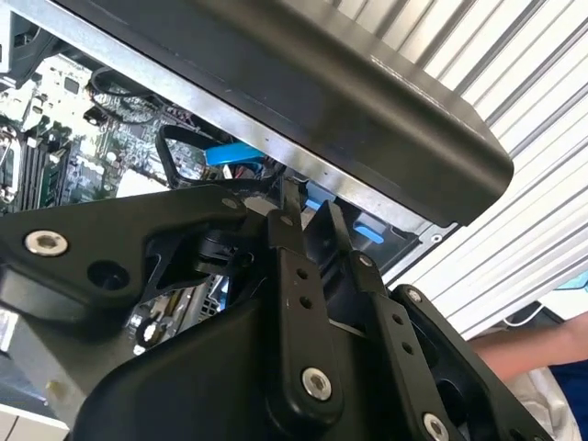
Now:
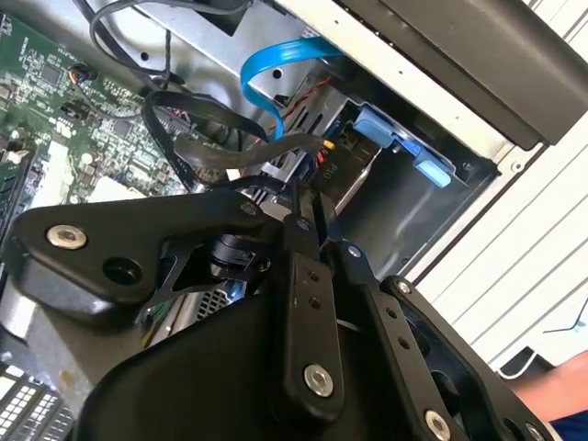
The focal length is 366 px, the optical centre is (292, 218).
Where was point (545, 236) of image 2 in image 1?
[542, 222]
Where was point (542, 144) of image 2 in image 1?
[457, 224]
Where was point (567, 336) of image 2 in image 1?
[575, 295]
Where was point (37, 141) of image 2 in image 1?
[70, 140]
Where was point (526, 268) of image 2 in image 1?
[521, 248]
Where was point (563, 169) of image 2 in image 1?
[566, 162]
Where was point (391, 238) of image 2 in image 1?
hidden
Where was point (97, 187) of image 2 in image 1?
[124, 177]
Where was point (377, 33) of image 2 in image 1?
[301, 146]
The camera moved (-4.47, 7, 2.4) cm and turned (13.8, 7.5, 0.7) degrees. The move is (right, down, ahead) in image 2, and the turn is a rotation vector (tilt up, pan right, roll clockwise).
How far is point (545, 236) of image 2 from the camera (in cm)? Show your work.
Match in image 1: (542, 222)
Lens distortion: small
Corrected for the turn = (542, 222) rotated by (-13.8, -7.5, -0.7) degrees = (484, 306)
Shift in y = 306 − 236 = 70 px
Pixels from centre = 306 − 218 = 88 px
Depth = (focal length × move down − pixels from centre × move ahead) / shift = (366 × 7 − 88 × 2.4) / 70 = (2562 − 211.2) / 70 = 2350.8 / 70 = 33.6 cm
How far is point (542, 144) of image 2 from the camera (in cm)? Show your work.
Match in image 1: (457, 224)
Lens distortion: small
Corrected for the turn = (457, 224) rotated by (-13.8, -7.5, -0.7) degrees = (407, 310)
Shift in y = 310 − 144 = 166 px
Pixels from centre = 310 − 218 = 92 px
Depth = (focal length × move down − pixels from centre × move ahead) / shift = (366 × 7 − 92 × 2.4) / 166 = (2562 − 220.8) / 166 = 2341.2 / 166 = 14.1 cm
